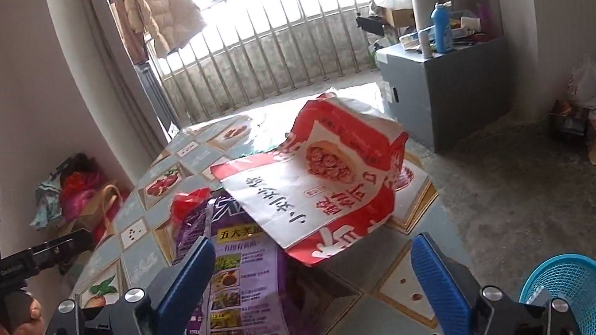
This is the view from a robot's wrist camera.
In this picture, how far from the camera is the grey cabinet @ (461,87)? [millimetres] Looks like 960 millimetres.
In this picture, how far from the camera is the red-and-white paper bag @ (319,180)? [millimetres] Looks like 306 millimetres.
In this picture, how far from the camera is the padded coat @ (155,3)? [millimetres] Looks like 1501 millimetres.
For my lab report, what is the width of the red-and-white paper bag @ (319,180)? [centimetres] About 15.9 centimetres across.
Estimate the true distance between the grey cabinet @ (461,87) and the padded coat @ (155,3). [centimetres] About 204.8 centimetres, straight-line.
